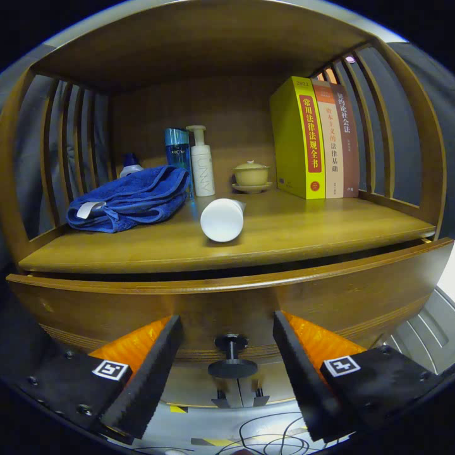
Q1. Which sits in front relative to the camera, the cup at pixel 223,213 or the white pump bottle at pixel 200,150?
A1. The cup.

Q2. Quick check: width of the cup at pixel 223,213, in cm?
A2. 3.8 cm.

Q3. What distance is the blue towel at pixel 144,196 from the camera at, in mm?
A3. 259 mm.

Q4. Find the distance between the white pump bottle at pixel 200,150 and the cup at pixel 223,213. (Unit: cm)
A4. 30.9 cm.

